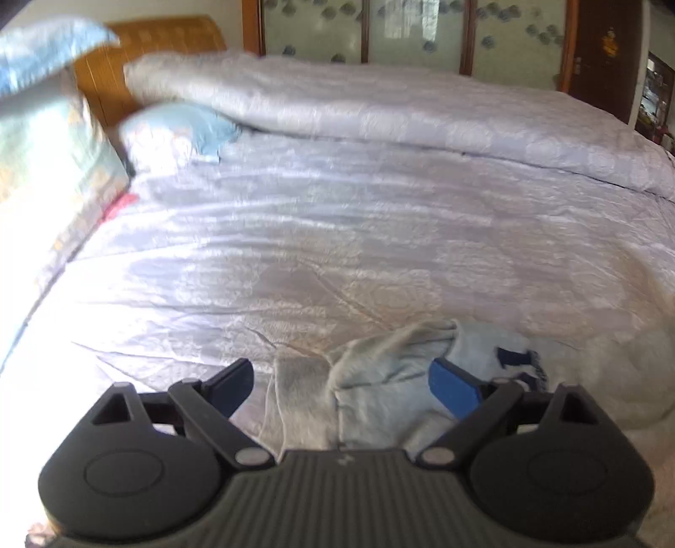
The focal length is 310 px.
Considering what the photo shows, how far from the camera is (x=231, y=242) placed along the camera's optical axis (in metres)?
0.378

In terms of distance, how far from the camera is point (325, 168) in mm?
534

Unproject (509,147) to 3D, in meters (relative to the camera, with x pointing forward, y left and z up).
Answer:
(0.592, -0.374, 0.323)

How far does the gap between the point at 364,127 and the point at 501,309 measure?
0.515 m

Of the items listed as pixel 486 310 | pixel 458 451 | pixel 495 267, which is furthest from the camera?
pixel 495 267

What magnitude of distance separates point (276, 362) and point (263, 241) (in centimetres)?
17.7

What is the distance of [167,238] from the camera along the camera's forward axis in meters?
0.389

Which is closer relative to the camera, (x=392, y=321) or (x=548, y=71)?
(x=392, y=321)

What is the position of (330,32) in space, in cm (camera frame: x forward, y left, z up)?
(146.9, 9.2, 159.4)

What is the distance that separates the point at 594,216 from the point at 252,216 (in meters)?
0.620

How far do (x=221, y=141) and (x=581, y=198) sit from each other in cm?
83.0

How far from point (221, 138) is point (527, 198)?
2.251ft

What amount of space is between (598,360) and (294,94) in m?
0.811

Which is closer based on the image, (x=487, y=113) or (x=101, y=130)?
(x=101, y=130)

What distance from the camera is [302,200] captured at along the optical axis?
0.450 m

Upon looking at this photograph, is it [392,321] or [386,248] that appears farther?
[386,248]

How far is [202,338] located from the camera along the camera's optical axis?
27.4 cm

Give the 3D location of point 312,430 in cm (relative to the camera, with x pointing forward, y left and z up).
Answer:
(21.4, 2.4, -10.3)

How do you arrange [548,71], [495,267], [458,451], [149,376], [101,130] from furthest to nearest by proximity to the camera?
[548,71] → [101,130] → [495,267] → [149,376] → [458,451]

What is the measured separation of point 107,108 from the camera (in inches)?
23.14

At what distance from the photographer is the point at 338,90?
751 mm

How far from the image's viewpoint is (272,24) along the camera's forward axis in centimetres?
143.0

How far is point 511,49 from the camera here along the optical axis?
1332 millimetres
